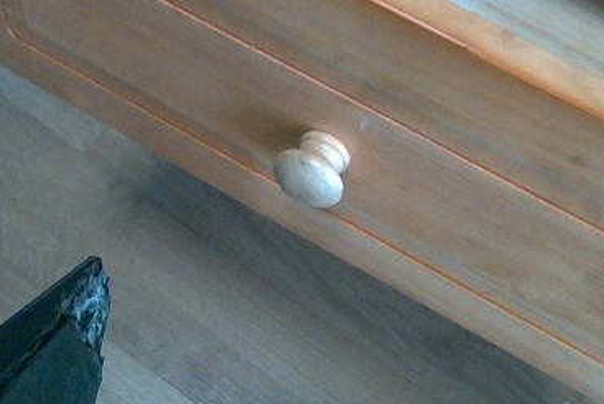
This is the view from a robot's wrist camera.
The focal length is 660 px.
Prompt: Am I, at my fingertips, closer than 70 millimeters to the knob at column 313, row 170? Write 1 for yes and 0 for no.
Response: 0

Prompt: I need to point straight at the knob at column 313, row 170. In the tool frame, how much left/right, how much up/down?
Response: 9 millimeters to the left / 49 millimeters down

